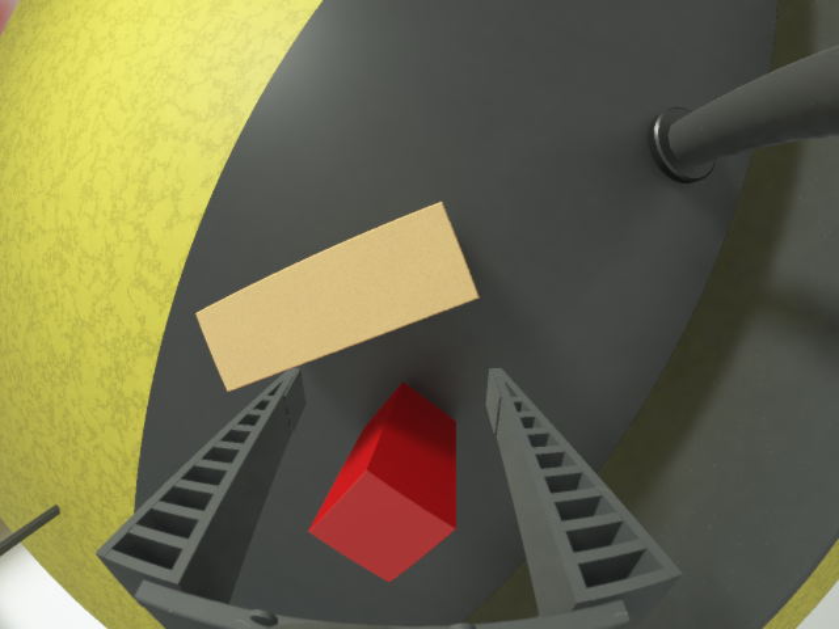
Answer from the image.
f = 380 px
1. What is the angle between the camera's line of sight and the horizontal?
81°.
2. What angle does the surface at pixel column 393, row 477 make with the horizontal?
90°.
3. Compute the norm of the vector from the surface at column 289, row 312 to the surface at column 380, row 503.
14.7 centimetres.
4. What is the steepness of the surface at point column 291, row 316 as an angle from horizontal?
0°.
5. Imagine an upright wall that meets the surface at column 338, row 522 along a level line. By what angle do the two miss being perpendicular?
0°.
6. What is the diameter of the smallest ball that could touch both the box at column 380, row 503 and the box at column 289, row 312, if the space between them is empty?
7.3 centimetres.
